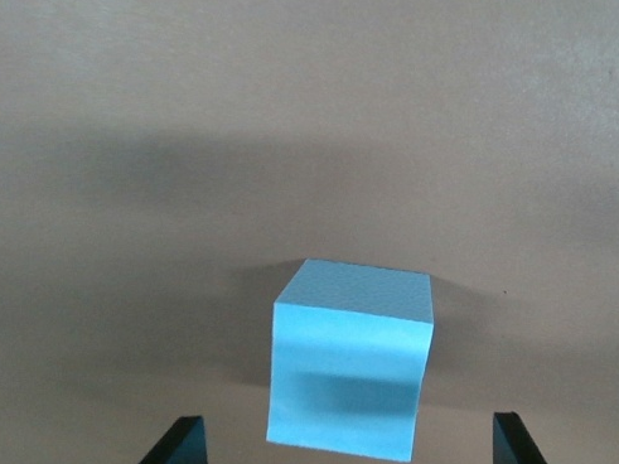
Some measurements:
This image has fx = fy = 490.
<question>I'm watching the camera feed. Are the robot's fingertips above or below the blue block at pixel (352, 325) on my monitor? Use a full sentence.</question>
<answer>The robot's fingertips appear below the blue block at pixel (352, 325) in the picture.</answer>
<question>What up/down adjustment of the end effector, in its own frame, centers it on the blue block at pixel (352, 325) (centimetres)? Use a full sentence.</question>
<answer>The gripper's vertical error to the blue block at pixel (352, 325), expressed in its own frame, is 3.1 centimetres up.</answer>
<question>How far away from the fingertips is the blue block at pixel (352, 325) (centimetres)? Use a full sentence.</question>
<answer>From the end effector fingertips to the blue block at pixel (352, 325) it is 3.3 centimetres.</answer>
